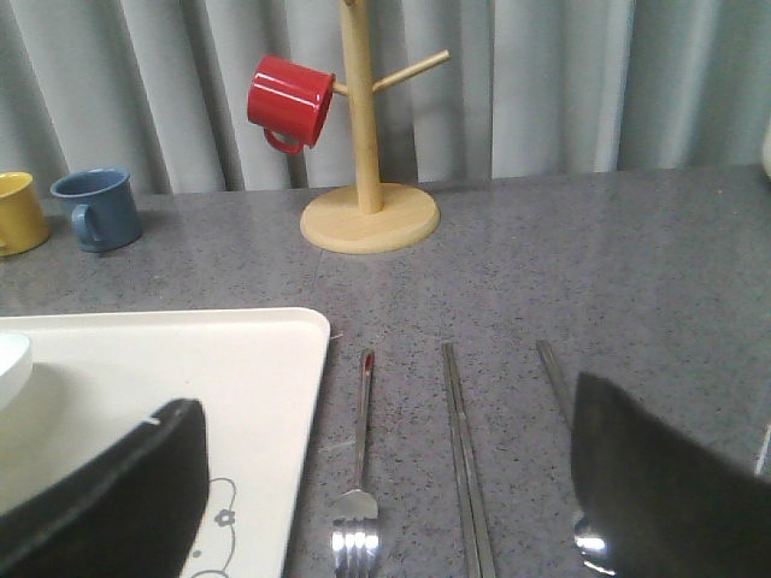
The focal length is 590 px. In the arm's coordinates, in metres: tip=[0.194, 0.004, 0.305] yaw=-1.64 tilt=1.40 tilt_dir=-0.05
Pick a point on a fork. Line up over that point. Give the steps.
Fork: at (358, 507)
Where the gripper would land: below the picture
Error right in the picture ≈ -0.040 m
Error up in the picture ≈ 0.137 m
Picture right, in the arm's axes = (cos(yaw), sin(yaw)) = (cos(-1.64), sin(-1.64)) = (-0.069, -0.998)
Picture up, in the arm's axes = (-sin(yaw), cos(yaw)) = (0.998, -0.069)
Move = error right × picture right + error up × picture up = -0.040 × (-0.069, -0.998) + 0.137 × (0.998, -0.069) = (0.139, 0.030) m
Goal = tip + move = (0.194, 0.004) + (0.139, 0.030) = (0.333, 0.034) m
Distance to move = √(0.139² + 0.030²) = 0.142 m
Lined up before moving (within 0.02 m)? 0.142 ≥ 0.02, so no
